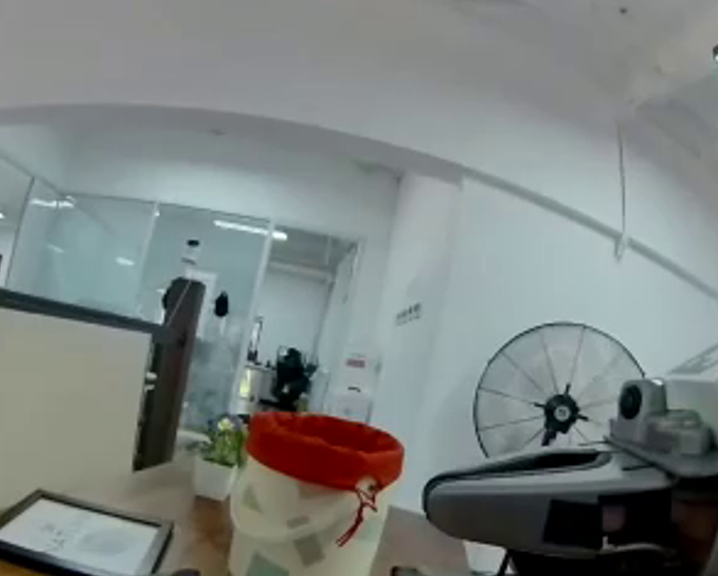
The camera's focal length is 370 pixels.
distance from camera to the container near (312, 511) (cm) = 31
far object point (510, 479) vs point (395, 243) = point (395, 243)
point-to-point distance the container near (312, 511)–point (510, 479) (cm) = 23
point (295, 376) camera range (cm) = 426
nearer of point (312, 449) and point (327, 322) = point (312, 449)
point (229, 64) range from camera (cm) = 190
true distance point (229, 64) to point (312, 449) (cm) = 220
